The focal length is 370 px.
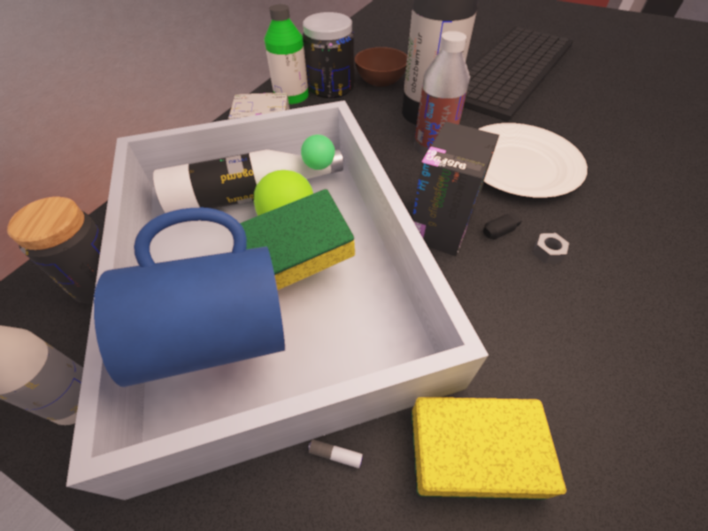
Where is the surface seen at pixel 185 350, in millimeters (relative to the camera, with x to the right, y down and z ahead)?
(-112, 57, 247)

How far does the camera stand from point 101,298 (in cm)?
23.6

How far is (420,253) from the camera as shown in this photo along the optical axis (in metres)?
0.352

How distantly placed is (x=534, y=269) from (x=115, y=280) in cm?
41.3

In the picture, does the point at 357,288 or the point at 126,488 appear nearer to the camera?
the point at 126,488

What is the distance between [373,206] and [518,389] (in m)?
0.257

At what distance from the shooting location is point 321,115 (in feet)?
1.694

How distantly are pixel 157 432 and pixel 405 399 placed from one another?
21.7 cm

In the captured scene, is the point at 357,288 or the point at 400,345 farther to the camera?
the point at 357,288

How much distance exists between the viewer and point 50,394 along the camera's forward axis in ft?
0.961

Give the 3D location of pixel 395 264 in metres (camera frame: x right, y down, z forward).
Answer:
(0.047, -0.002, 0.429)

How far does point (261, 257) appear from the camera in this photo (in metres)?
0.272

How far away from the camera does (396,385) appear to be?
0.279 meters

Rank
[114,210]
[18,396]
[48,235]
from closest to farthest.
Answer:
[18,396] → [48,235] → [114,210]

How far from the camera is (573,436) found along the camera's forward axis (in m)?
0.322

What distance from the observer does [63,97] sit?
6.472 ft

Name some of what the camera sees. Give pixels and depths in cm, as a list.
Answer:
- jar (328, 54): 60.9 cm
- box (451, 184): 37.2 cm
- ball (318, 152): 44.7 cm
- bottle (442, 90): 48.4 cm

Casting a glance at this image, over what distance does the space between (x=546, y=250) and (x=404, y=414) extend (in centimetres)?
25.1
